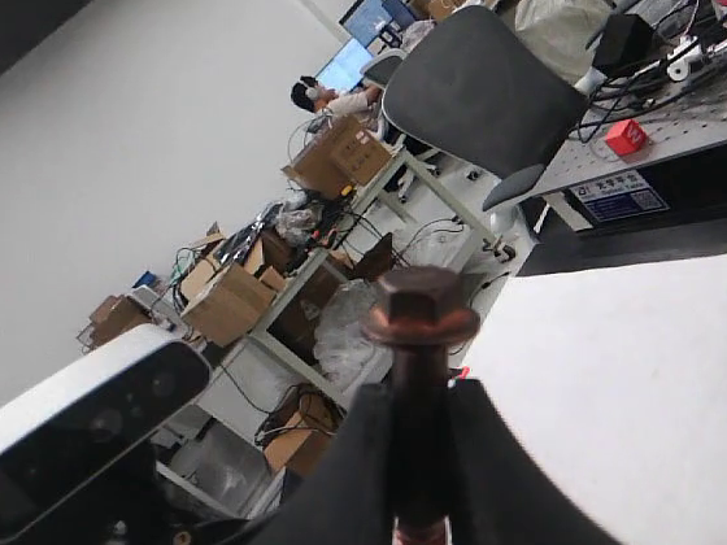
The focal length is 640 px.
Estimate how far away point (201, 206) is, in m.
3.791
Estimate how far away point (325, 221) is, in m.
2.460
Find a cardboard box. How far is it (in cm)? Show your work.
Position in the image: (233, 301)
Edges: (205, 337), (250, 275)
Apparent span = sqrt((250 - 205)^2 + (337 - 275)^2) = 77 px
True span: about 27.8 cm
Depth = focal length * true span / apparent span = 640 * 27.8 / 77 = 231.1 cm
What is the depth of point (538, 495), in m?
0.079
